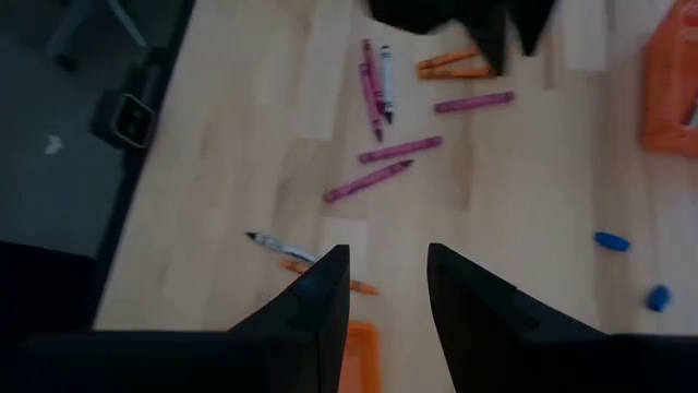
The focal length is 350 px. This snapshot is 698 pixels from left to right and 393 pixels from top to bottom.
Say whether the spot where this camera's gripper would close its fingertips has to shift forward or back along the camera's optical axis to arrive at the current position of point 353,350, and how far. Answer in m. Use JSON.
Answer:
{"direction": "forward", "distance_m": 0.179}

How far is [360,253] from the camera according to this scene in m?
0.327

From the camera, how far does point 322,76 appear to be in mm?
386

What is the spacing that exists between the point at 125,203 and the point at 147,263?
0.228 ft

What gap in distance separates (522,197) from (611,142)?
10.5 centimetres

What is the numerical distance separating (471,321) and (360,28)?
0.392 m

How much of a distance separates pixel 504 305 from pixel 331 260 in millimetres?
43

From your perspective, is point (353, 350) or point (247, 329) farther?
point (353, 350)

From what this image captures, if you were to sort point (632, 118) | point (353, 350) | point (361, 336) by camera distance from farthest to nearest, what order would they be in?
1. point (632, 118)
2. point (353, 350)
3. point (361, 336)

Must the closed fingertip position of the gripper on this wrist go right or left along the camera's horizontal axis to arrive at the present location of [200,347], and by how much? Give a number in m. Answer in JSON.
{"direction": "left", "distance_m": 0.026}

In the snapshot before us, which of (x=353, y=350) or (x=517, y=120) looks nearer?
(x=353, y=350)

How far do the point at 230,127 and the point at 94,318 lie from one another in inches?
8.83

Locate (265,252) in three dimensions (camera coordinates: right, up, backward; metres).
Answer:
(-0.081, -0.051, -0.334)

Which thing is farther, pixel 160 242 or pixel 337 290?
pixel 160 242

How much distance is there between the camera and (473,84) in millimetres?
368

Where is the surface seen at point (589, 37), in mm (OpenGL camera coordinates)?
(253, 171, -373)

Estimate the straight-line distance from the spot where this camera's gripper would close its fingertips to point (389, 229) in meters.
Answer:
0.224

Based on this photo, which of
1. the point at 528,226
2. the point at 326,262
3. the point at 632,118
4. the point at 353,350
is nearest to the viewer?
the point at 326,262

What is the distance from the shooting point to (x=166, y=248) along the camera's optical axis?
1.127 feet

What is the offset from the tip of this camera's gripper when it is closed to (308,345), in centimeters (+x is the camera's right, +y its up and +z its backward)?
(-1.8, -0.5, 5.2)

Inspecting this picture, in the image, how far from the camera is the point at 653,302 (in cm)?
28.9

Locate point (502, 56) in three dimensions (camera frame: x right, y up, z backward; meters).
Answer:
(0.105, 0.099, -0.246)

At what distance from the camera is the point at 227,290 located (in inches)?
12.87

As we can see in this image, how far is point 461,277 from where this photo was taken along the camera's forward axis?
8.2 cm

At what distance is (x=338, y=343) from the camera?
0.089 m

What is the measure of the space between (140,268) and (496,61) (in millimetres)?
359

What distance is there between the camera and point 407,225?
1.087 ft
